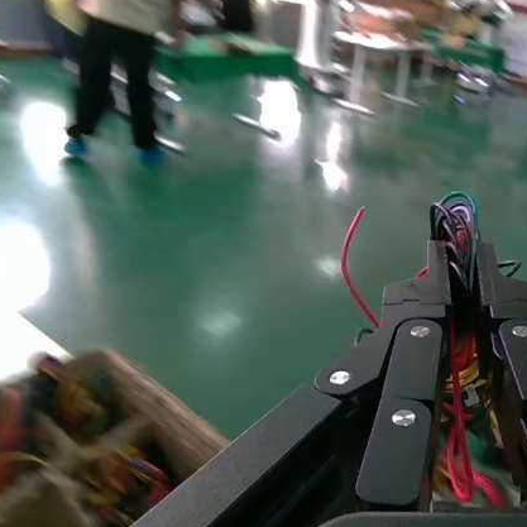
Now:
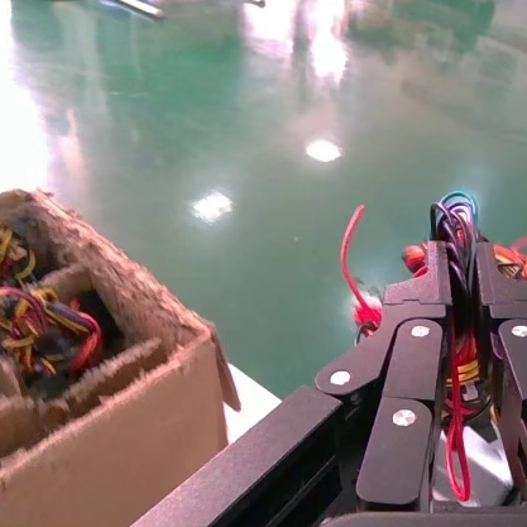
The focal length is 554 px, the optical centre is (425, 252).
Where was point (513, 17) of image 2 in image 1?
[509, 136]
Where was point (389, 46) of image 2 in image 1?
[394, 167]
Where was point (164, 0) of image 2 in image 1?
[187, 136]
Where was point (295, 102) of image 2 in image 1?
[304, 223]
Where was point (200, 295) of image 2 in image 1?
[221, 421]
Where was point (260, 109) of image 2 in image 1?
[278, 233]
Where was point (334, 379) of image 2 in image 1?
on the gripper
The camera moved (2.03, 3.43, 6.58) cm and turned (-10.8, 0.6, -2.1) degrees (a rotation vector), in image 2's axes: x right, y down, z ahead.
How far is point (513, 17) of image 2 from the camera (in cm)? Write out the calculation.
Same point in image 1: (509, 136)
Lens distortion: small
Corrected for the turn = (509, 136) rotated by (10.8, -0.6, 2.1) degrees = (514, 25)
Shift in y = 25 - 17 = 8 px, too small to triangulate
Depth by eye ≈ 370.1 cm
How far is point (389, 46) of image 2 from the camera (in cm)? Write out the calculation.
Same point in image 1: (394, 167)
Lens distortion: small
Corrected for the turn = (394, 167) rotated by (10.8, -0.6, 2.1) degrees = (392, 54)
Shift in y = 54 - 46 = 8 px, too small to triangulate
Depth by eye ≈ 293.9 cm
